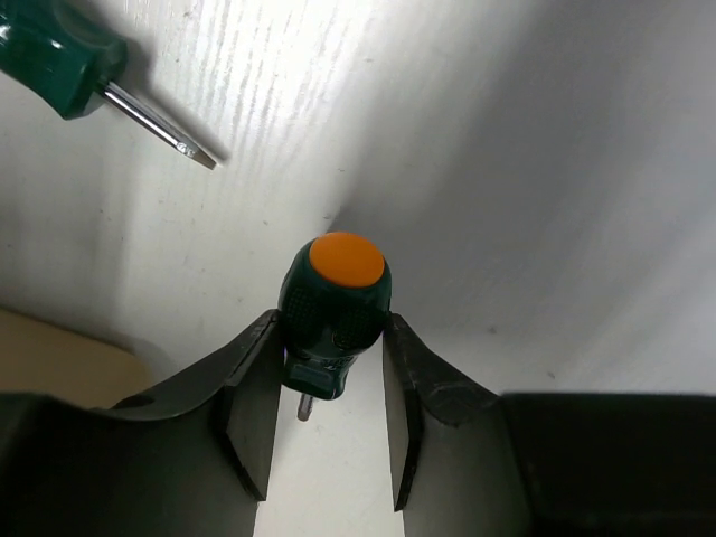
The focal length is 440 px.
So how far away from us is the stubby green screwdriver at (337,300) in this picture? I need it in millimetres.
Estimated at 122 mm.

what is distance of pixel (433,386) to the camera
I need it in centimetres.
8.3 cm from the camera.

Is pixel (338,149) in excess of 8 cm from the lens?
yes

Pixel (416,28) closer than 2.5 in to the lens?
no

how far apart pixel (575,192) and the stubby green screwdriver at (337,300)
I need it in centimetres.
Just about 8.4 cm.

